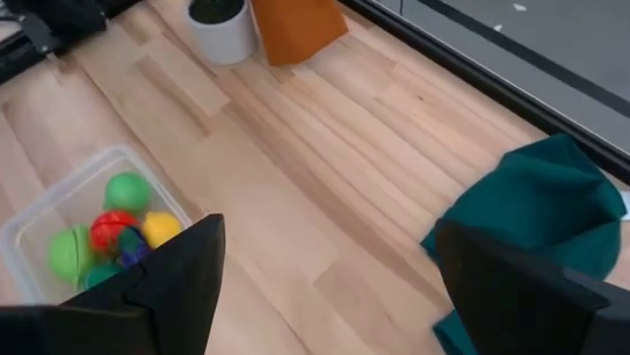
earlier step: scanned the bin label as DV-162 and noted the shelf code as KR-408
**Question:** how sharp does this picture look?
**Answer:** it's a bit soft and low-res, but the main objects are still easy to make out.

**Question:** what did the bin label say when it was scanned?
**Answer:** the bin label said DV-162.

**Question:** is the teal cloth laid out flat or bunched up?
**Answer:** it's bunched up and loosely folded over itself.

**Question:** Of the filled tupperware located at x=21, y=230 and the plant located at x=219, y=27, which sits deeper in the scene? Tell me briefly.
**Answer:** the plant

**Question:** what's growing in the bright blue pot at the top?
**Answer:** the pot is white, with a dark plant in it

